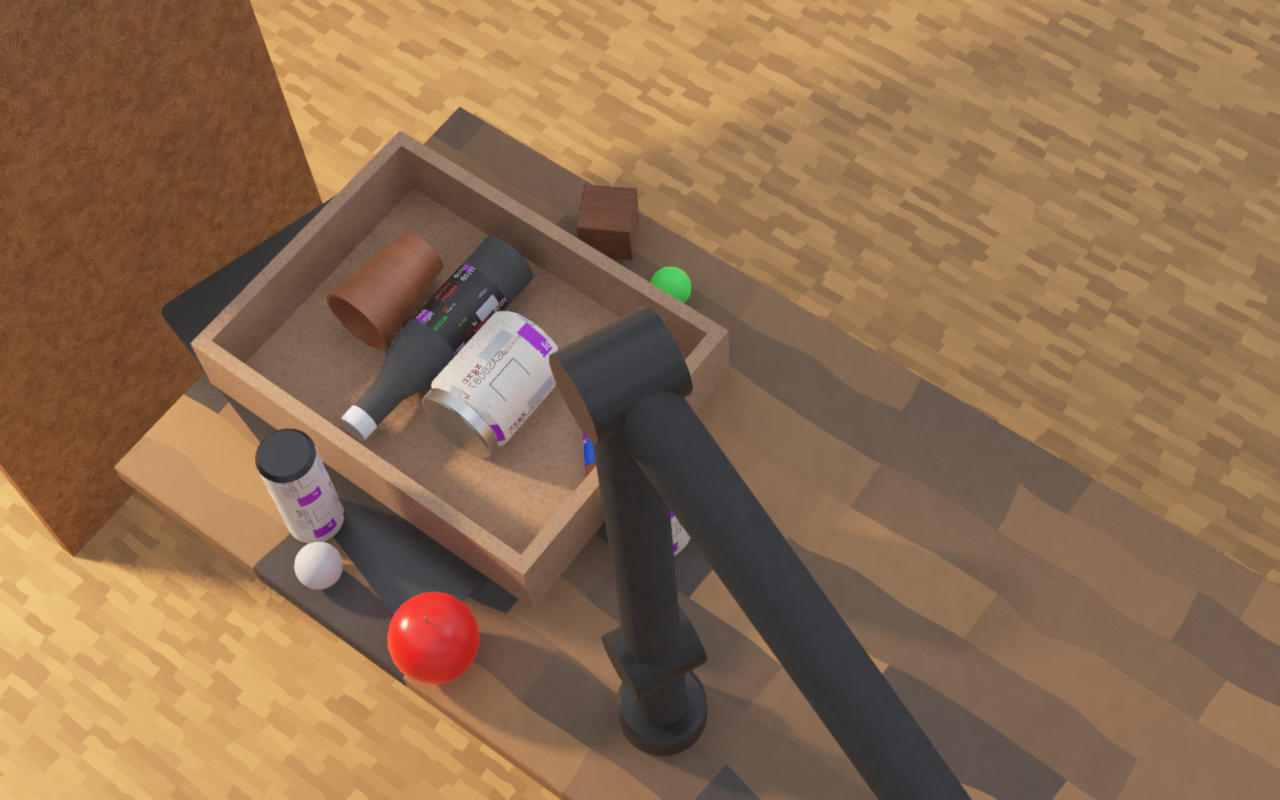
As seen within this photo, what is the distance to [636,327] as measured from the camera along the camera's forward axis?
106.4 cm

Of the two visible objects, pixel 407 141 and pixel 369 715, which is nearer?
pixel 407 141

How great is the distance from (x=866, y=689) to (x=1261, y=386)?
1.531 metres

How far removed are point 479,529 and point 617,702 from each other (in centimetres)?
19.2

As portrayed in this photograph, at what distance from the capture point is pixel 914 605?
164.8 centimetres

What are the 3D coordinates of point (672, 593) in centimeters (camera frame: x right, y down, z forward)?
(2.3, 14.0, 134.7)

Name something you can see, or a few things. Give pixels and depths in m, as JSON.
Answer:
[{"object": "bottle", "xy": [441, 330], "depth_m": 1.743}, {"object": "block", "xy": [609, 220], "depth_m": 1.803}]

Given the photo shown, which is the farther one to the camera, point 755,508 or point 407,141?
point 407,141

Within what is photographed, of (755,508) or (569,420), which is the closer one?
(755,508)

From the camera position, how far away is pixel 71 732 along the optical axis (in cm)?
228.9

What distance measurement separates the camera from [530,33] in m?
2.782

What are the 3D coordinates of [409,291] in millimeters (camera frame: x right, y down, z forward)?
(-219, -103, 1773)

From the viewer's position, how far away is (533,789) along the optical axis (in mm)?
2221

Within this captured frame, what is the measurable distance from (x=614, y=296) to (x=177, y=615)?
2.909ft

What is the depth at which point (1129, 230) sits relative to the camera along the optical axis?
2.553 m

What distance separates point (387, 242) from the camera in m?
1.864

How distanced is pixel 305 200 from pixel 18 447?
0.490 meters

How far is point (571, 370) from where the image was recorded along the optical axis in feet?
3.453
